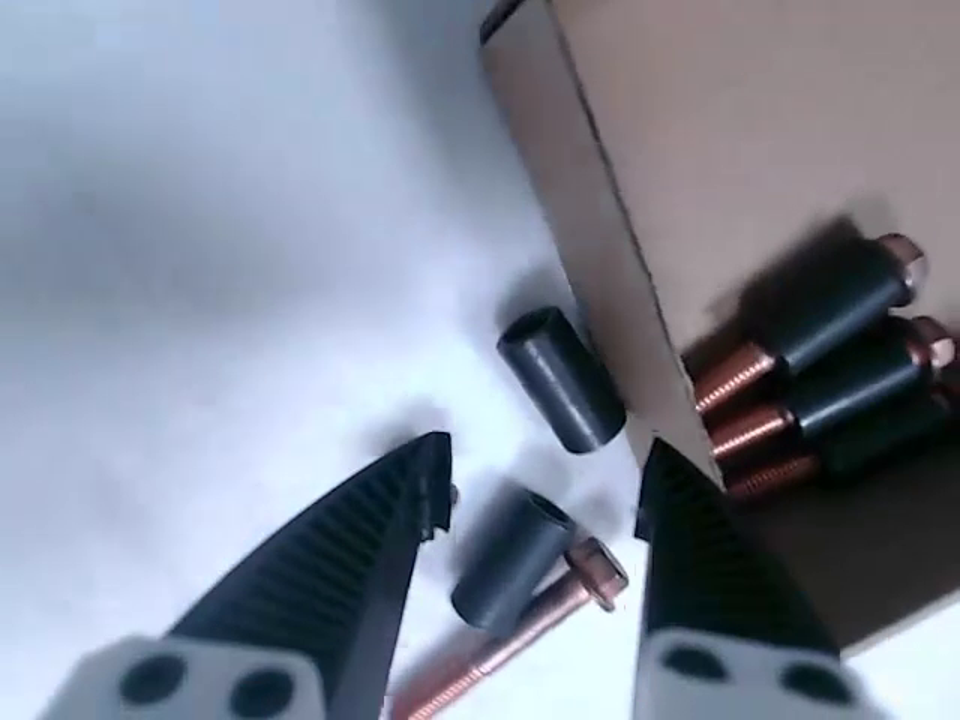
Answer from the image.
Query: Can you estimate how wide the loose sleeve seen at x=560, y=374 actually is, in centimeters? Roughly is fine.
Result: About 2 centimeters.
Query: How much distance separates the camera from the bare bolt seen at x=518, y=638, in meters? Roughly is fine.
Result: About 0.18 meters.
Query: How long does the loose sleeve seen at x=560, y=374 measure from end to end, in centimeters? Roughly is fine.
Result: About 4 centimeters.
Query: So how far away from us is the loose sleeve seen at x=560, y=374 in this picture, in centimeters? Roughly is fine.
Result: About 16 centimeters.
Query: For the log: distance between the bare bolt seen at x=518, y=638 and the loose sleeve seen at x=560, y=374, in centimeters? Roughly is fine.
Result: About 7 centimeters.
